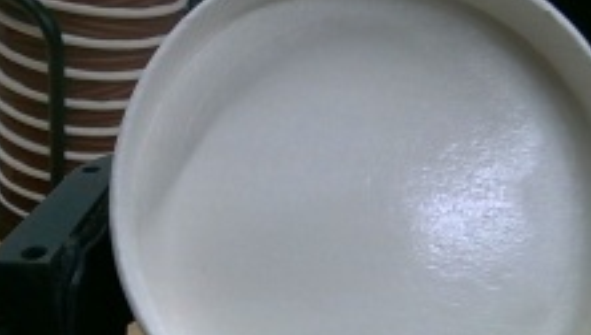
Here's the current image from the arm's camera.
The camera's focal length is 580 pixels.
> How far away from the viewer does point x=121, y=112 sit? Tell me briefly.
Looks like 25.9 cm.
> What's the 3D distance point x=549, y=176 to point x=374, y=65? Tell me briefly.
Straight line: 3.2 cm.
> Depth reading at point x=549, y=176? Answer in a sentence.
I'd estimate 8.7 cm.
